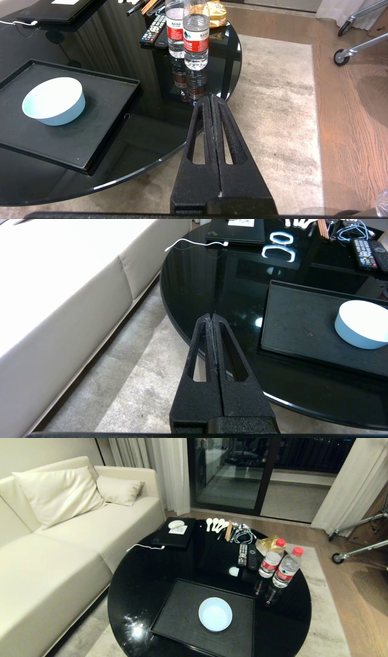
Question: Need to know if the rug at (272, 106) is further from the camera than the spot at pixel (368, 187). Return a boolean.
Answer: true

Question: Is the distance from the camera to the spot at pixel (14, 172) smaller than the distance from the camera to the spot at pixel (292, 80)? Return a boolean.
Answer: true

Question: From where the camera stands, is the spot at pixel (288, 126) or the spot at pixel (140, 79) closer?
Answer: Looking at the spot at pixel (288, 126) and the spot at pixel (140, 79), what sits nearer the lens is the spot at pixel (140, 79).

